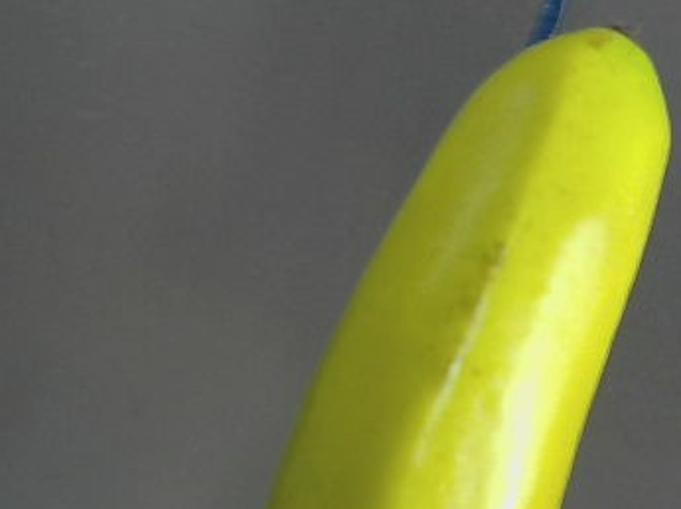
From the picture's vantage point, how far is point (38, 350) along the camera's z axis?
1.320 ft

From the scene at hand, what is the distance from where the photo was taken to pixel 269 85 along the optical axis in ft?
1.31

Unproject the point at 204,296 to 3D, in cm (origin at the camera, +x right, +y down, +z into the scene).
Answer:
(-5.8, 1.8, 38.9)

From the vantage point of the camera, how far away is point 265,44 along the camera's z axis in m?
0.40

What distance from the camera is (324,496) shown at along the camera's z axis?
0.12 meters

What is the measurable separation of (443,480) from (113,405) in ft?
0.97

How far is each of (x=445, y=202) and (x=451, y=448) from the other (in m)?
0.04

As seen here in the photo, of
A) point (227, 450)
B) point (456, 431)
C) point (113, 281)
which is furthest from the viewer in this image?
point (113, 281)

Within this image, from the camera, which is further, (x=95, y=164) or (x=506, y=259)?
(x=95, y=164)

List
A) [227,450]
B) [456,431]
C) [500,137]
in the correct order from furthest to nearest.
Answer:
[227,450] → [500,137] → [456,431]

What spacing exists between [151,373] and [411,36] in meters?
0.18

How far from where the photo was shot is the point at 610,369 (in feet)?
1.14

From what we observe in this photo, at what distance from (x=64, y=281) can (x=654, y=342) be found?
0.816ft

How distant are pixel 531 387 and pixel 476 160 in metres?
0.04

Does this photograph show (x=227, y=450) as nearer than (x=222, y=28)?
Yes

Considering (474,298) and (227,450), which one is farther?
(227,450)

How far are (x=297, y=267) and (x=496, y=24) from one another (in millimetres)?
129

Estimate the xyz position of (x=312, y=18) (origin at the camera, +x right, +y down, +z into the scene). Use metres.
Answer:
(-0.012, -0.103, 0.399)

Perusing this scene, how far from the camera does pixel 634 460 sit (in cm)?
34.0

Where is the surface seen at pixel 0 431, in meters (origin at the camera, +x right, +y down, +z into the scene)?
(-0.152, 0.079, 0.400)

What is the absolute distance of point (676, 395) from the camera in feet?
1.12

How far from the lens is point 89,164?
0.41 metres

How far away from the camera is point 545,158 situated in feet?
0.47
